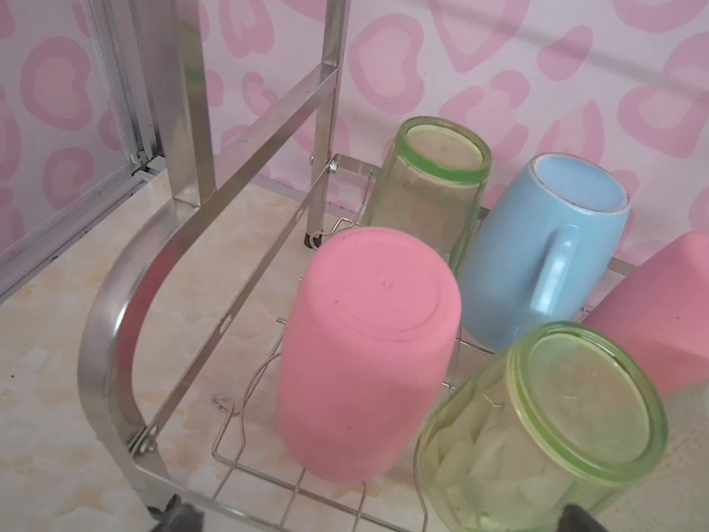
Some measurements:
- Going by the image alone, is the round pink plastic cup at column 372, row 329 on the right or the left of the rack at column 209, row 177?
= right
- The round pink plastic cup is where the handle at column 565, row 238 has to end up. Which way does it move, left or right?
= left
- Relative to the handle, is the round pink plastic cup closer to or farther from the camera?
= closer
